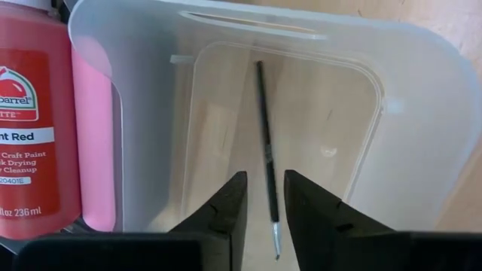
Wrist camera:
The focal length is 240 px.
Suppose another picture is butted against this photo's right edge. Is the pink paint bottle at <38, 129> nearer that shared border than the opposite edge?
no
If the arm jogs its gripper a bit to the right in the camera image, does that move it away from or toward the pink paint bottle at <38, 129>?
away from
